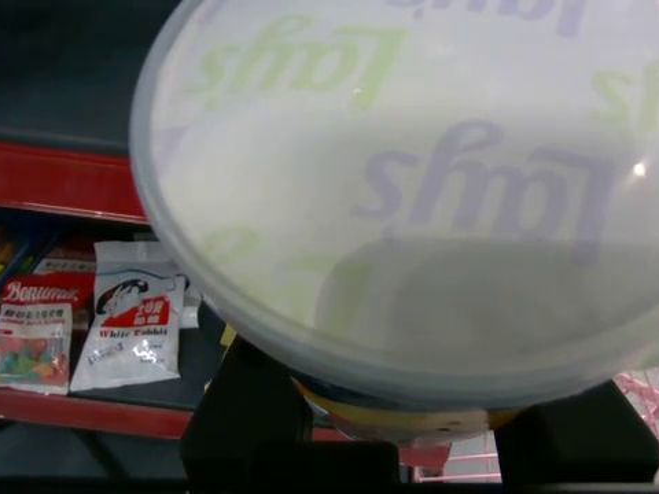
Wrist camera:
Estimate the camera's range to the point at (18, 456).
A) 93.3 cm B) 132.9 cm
A) 93.3 cm
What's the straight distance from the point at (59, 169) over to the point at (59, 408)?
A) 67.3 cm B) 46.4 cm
B) 46.4 cm
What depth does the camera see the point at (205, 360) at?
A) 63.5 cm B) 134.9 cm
A) 63.5 cm
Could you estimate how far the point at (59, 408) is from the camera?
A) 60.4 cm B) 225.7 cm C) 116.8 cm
A) 60.4 cm
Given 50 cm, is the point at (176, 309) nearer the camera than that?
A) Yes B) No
B) No
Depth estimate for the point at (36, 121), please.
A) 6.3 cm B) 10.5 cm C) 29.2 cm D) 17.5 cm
C) 29.2 cm
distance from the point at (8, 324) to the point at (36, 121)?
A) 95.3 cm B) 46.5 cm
B) 46.5 cm
